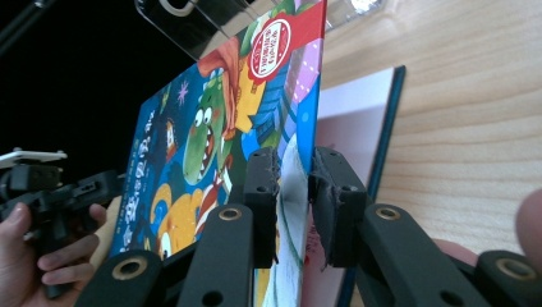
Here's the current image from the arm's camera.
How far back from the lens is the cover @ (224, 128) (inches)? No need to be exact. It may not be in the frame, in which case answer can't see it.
around 7 inches
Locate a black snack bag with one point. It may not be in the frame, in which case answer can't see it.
can't see it
